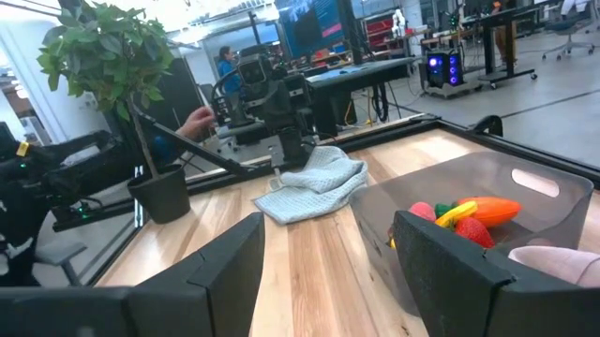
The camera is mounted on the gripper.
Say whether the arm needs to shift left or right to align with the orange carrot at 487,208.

Right.

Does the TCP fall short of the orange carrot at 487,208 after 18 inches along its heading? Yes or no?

No.

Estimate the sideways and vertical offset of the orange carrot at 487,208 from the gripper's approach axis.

Right by 8.0 inches, then down by 4.2 inches.

